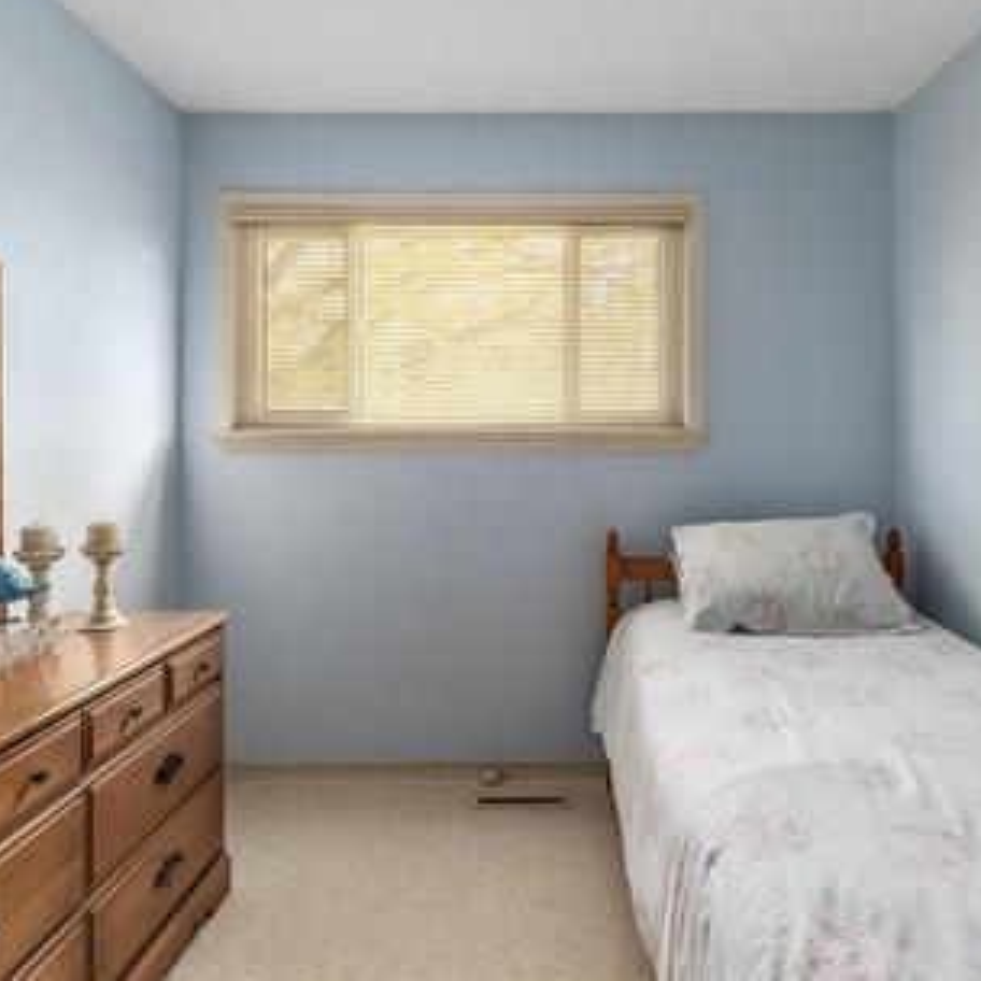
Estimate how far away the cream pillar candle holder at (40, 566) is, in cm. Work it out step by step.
Edges: (47, 524), (29, 620)
Actual size ≈ 23.5 cm
Size in pixels = √((47 − 29)² + (620 − 524)²) = 98 px
Focal length ≈ 850 px
Depth = focal length × actual size ÷ size in pixels = 850 × 23.5 ÷ 98 = 203.8 cm
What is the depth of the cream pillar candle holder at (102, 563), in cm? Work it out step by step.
Edges: (101, 519), (105, 631)
Actual size ≈ 29.3 cm
Size in pixels = √((105 − 101)² + (631 − 519)²) = 112 px
Depth = focal length × actual size ÷ size in pixels = 850 × 29.3 ÷ 112 = 222.4 cm
